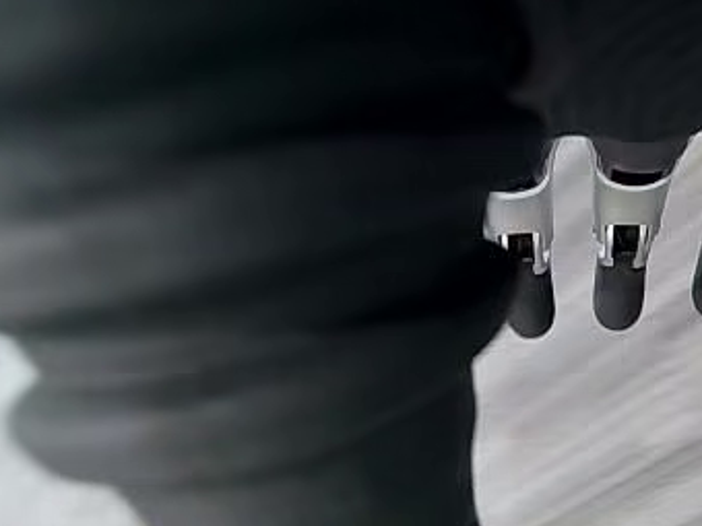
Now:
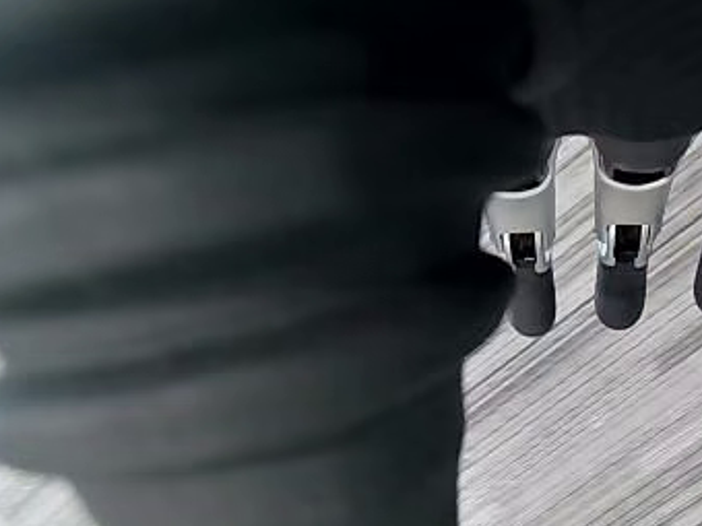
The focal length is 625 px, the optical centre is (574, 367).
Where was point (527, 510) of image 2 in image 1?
[686, 438]
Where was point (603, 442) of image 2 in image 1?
out of view
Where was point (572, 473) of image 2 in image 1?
out of view
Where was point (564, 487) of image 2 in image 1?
out of view
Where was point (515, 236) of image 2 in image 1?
on the gripper
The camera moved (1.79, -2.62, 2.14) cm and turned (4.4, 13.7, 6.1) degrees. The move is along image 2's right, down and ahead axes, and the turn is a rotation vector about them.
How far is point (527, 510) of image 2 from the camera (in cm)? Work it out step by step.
Same point in image 1: (686, 438)
Lens distortion: small
Corrected for the turn = (686, 438) rotated by (-4.4, -13.7, -6.1) degrees = (545, 481)
Parallax in y = 481 - 510 = -29 px
Pixels from centre = 481 - 367 = 114 px
Depth = (focal length * move down - pixels from centre * move ahead) / parallax = (625 * (-2.62) - 114 * 2.14) / (-29) = (-1637.5 - 243.96) / (-29) = -1881.46 / (-29) = 64.9 cm
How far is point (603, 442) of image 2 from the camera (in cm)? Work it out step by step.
Same point in image 1: out of view, so can't triangulate
Depth by eye ≈ 62.4 cm
